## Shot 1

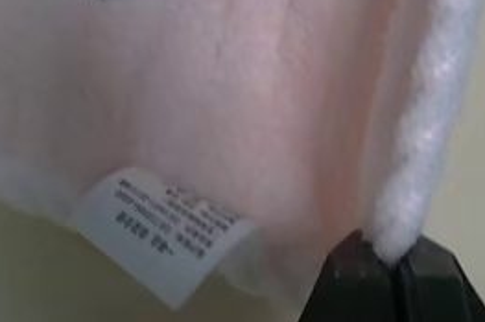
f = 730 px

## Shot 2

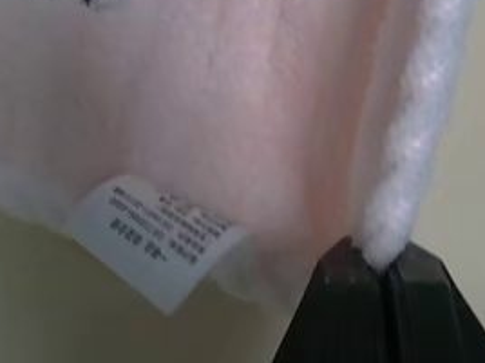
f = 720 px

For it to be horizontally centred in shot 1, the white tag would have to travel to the right.
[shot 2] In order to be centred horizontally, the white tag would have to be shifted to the right.
